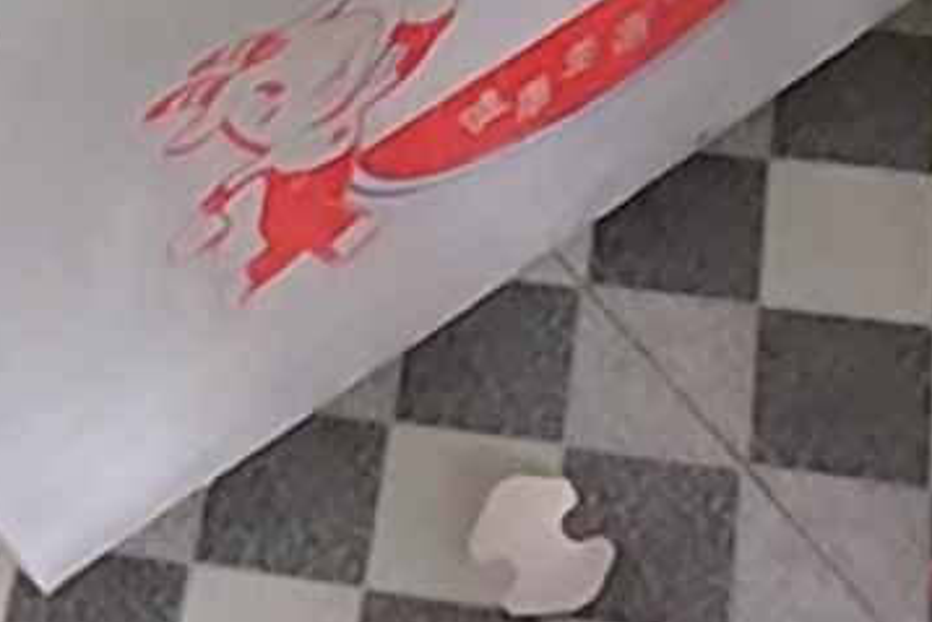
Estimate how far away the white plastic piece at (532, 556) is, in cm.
144.7
